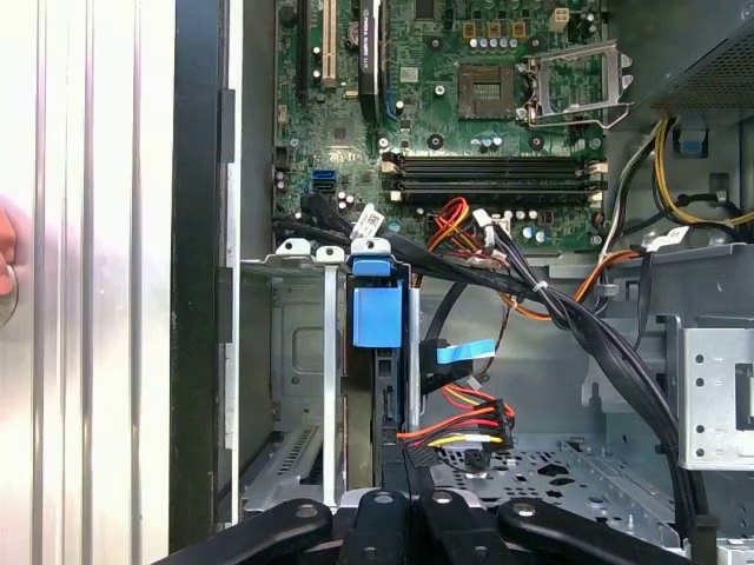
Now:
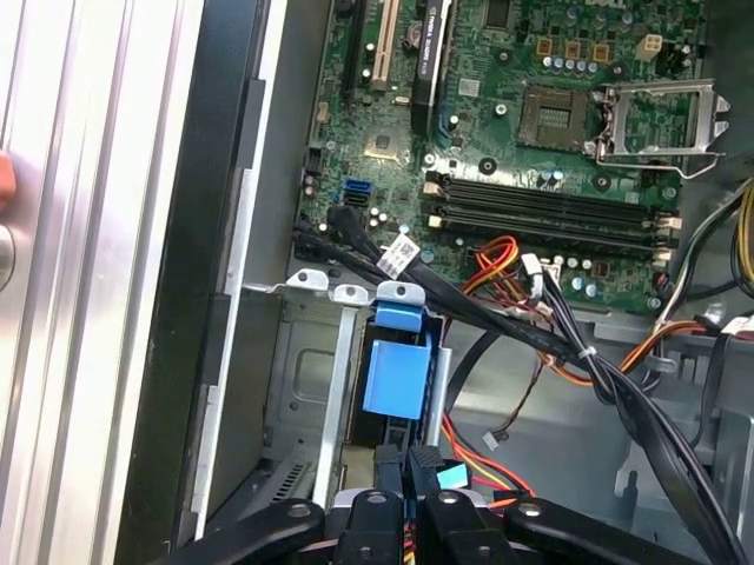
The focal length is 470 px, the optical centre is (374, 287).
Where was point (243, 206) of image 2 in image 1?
[231, 194]
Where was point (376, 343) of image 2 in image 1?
[356, 290]
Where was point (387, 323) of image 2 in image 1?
[363, 272]
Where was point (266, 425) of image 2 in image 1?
[274, 401]
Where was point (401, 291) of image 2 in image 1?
[370, 245]
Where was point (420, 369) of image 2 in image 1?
[395, 306]
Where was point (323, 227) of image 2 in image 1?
[298, 216]
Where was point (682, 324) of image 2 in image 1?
[620, 253]
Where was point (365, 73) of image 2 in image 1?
[316, 74]
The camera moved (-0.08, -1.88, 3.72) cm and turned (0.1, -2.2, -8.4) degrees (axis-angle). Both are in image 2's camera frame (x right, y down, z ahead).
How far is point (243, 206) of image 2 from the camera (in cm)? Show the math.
In image 1: (231, 194)
Lens distortion: small
Without the rotation = (231, 194) rotated by (-0.1, 2.2, 8.4) degrees = (265, 177)
Disparity in y = 177 - 206 = -29 px
Pixels from centre = 177 - 287 = -110 px
Depth = (focal length * move down - pixels from centre * move ahead) / disparity = (470 * (-1.88) - (-110) * 3.72) / (-29) = (-883.6 - (-409.2)) / (-29) = -474.4 / (-29) = 16.4 cm
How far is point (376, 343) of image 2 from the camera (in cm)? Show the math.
In image 1: (356, 290)
Lens distortion: small
Without the rotation = (356, 290) rotated by (-0.1, 2.2, 8.4) degrees = (374, 289)
Disparity in y = 289 - 343 = -54 px
Pixels from centre = 289 - 287 = 2 px
Depth = (focal length * move down - pixels from centre * move ahead) / disparity = (470 * (-1.88) - 2 * 3.72) / (-54) = (-883.6 - 7.44) / (-54) = -891.04 / (-54) = 16.5 cm
